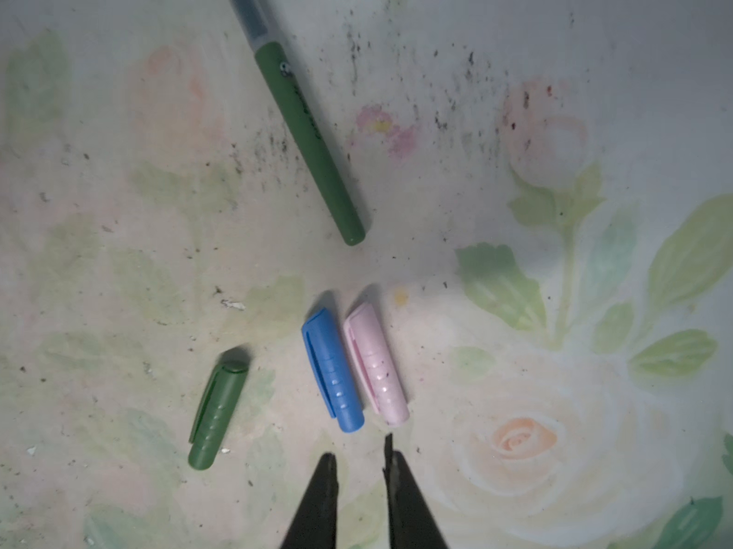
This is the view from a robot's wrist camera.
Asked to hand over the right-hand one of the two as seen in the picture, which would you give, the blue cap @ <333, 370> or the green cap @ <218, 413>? The blue cap.
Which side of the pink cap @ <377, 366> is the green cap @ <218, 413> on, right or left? Left.
